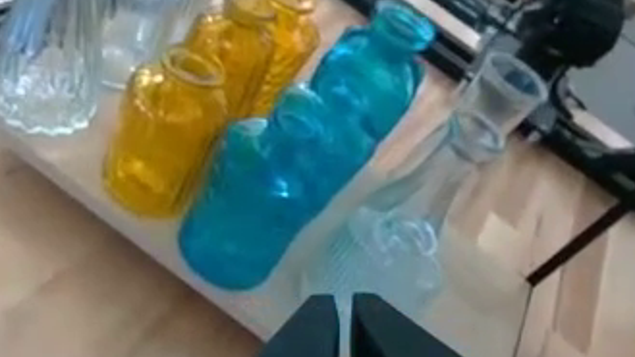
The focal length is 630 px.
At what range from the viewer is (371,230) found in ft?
1.165

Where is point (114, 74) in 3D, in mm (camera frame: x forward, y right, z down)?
(433, -141, -72)

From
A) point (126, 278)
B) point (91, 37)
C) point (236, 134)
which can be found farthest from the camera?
point (126, 278)

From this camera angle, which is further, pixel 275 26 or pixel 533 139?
pixel 533 139

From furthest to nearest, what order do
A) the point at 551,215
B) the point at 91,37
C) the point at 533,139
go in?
1. the point at 533,139
2. the point at 551,215
3. the point at 91,37

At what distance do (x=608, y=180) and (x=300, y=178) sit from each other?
23.48 inches

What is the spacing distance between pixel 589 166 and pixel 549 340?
13.15 inches

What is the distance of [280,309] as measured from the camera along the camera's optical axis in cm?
37.7

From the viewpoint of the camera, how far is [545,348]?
0.530 meters

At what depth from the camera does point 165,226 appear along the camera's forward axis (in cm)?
37.8

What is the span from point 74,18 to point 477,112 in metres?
0.244

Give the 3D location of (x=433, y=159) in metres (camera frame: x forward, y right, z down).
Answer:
(0.375, 0.068, -0.011)

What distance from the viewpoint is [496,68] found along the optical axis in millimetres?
402

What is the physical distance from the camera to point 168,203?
1.225ft

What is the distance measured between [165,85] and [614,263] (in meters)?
0.545

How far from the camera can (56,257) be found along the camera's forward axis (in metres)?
0.383

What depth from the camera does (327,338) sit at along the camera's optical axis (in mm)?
84

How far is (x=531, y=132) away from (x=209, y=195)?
555 mm

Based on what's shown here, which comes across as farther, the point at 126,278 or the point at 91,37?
the point at 126,278

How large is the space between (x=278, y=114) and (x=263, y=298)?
0.116 m

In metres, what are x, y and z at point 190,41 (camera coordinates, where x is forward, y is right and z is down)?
(0.378, -0.077, -0.082)

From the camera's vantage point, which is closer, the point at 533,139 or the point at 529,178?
the point at 529,178

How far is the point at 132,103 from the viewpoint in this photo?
340mm
